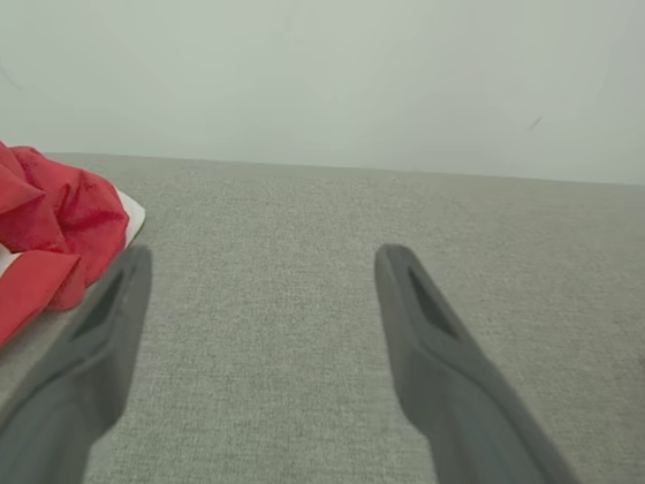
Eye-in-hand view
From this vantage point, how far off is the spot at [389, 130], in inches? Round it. about 25 in
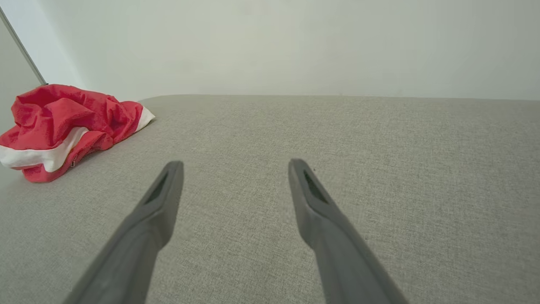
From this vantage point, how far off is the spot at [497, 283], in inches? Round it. about 6 in
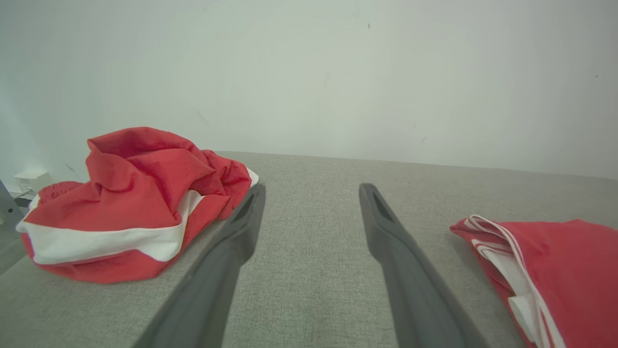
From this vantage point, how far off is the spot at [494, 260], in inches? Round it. about 8 in
